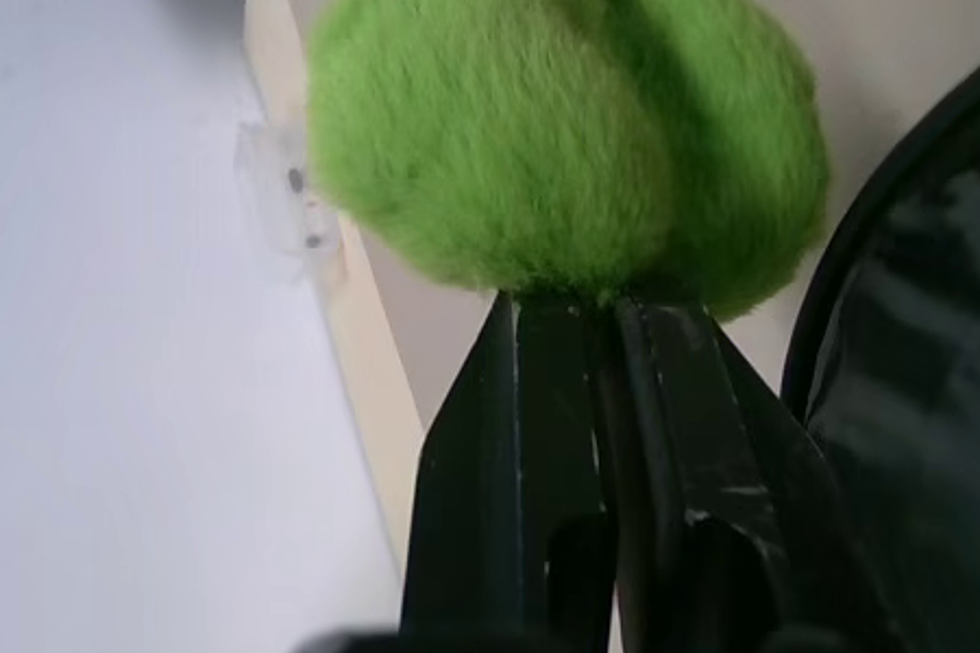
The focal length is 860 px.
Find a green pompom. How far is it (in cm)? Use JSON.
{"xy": [558, 103], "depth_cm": 8.5}
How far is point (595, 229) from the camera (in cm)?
8.3
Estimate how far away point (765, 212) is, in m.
0.10
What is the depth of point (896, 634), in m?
0.06
